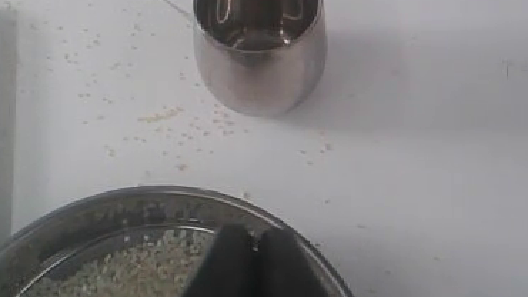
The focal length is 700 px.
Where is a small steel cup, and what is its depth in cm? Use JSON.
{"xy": [257, 2], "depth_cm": 40.6}
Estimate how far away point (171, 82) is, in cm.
43.5
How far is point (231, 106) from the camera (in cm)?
40.4
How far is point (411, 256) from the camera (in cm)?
36.8
